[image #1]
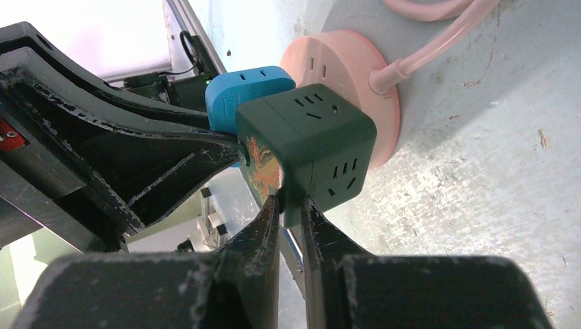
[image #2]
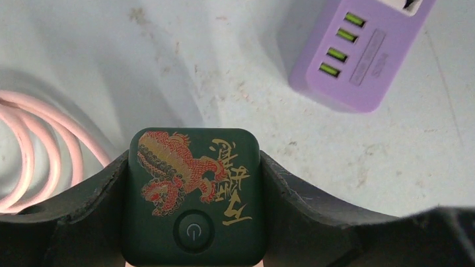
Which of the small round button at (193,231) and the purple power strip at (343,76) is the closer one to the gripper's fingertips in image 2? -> small round button
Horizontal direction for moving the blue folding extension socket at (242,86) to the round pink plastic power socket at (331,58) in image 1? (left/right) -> right
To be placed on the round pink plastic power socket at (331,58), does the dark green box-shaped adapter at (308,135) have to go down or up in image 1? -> up
